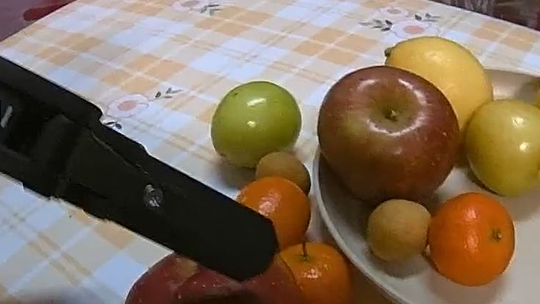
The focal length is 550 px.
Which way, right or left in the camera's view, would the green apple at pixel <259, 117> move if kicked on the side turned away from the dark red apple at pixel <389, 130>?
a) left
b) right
b) right
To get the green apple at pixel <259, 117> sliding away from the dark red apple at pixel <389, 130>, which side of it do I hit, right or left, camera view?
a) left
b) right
b) right
